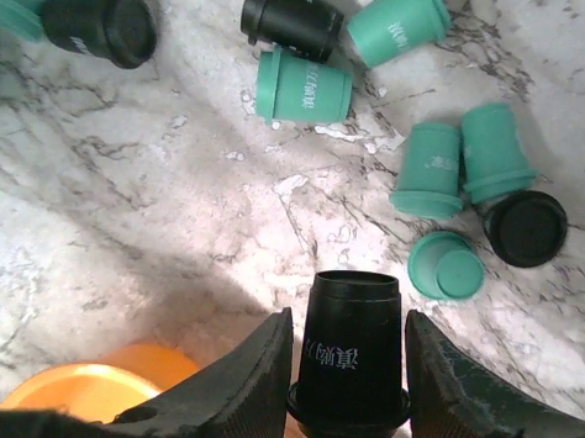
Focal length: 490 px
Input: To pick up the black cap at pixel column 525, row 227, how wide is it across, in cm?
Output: 3.6 cm
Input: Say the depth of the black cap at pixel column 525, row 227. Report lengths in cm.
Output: 22.0 cm
